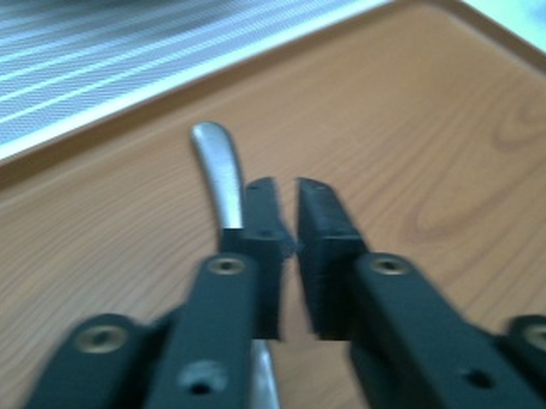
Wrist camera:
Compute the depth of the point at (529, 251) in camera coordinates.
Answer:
About 186 millimetres.
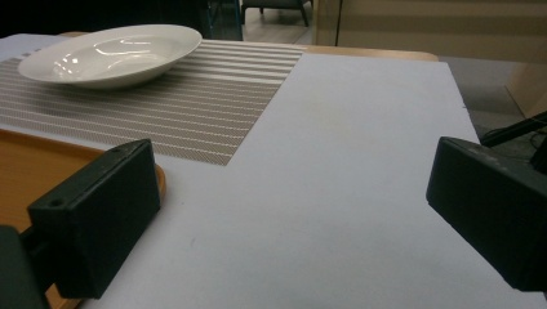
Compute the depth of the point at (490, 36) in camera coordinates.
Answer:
About 1275 millimetres.
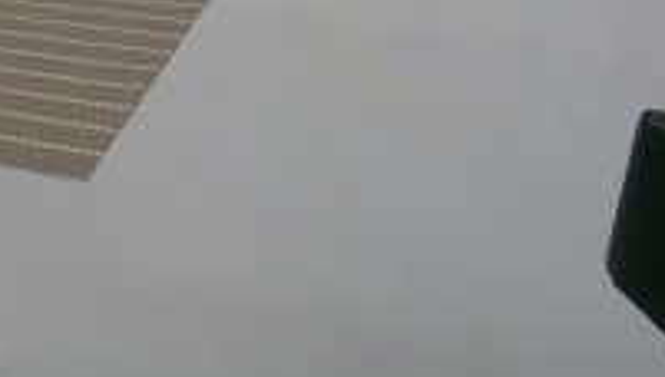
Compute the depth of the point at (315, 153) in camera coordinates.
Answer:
About 228 millimetres.
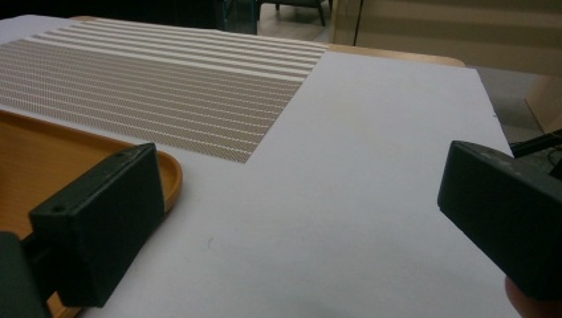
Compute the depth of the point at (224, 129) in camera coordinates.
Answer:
About 251 millimetres.
